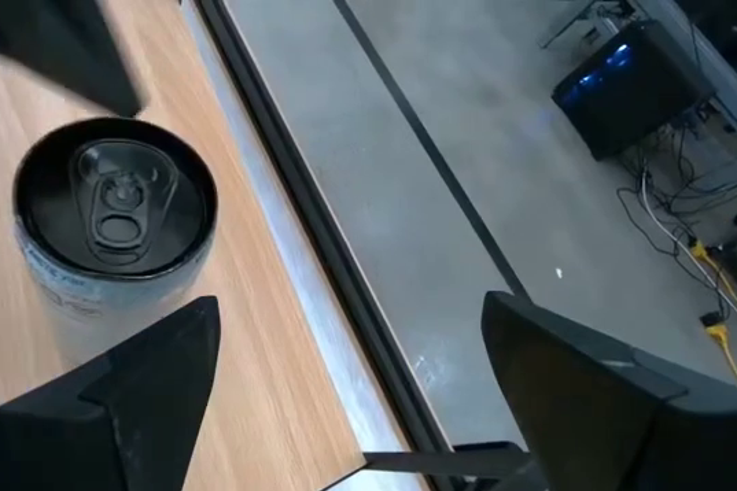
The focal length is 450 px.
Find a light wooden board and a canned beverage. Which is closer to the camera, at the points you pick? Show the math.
Light wooden board: at (276, 446), depth ≈ 26.2 cm
Canned beverage: at (115, 194), depth ≈ 12.6 cm
Comparison: 12.6 < 26.2
Answer: canned beverage
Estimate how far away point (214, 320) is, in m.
0.106
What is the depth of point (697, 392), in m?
0.061
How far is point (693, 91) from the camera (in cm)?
194.4
